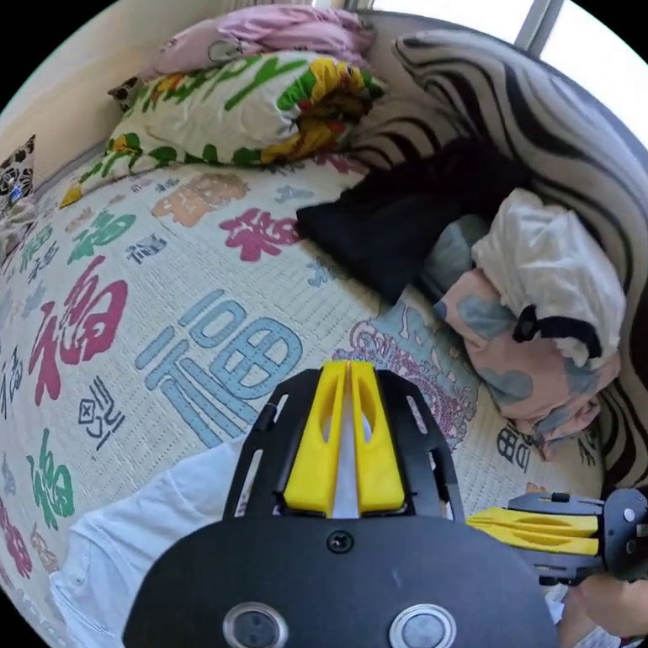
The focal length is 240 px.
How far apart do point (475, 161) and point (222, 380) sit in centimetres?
52.1

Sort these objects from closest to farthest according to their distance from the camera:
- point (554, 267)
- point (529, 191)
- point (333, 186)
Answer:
1. point (554, 267)
2. point (529, 191)
3. point (333, 186)

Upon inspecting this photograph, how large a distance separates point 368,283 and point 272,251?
16.2cm

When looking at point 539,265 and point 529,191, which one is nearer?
point 539,265

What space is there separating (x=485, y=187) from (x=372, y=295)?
278 mm

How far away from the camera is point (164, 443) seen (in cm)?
20.0

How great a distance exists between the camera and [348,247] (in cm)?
34.7

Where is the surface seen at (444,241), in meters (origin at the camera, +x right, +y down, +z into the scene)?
(0.178, -0.129, 0.321)

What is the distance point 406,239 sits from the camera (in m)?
0.333

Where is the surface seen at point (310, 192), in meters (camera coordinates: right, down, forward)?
(-0.037, -0.300, 0.502)

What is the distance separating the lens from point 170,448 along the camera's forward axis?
0.651ft

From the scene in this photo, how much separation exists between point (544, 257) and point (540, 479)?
1.068ft

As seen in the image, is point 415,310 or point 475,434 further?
point 415,310

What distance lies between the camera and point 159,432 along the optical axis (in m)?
0.205

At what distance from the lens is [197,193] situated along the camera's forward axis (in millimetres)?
469

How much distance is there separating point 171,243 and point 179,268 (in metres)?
0.080

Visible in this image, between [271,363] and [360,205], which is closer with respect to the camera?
[271,363]

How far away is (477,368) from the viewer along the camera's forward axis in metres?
0.284

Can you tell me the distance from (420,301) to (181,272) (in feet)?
1.228

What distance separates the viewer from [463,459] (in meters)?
0.225

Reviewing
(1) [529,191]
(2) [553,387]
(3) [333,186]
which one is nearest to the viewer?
(2) [553,387]

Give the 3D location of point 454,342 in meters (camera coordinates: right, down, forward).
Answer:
(0.196, 0.024, 0.321)

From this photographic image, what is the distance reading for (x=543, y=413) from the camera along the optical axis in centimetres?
23.0
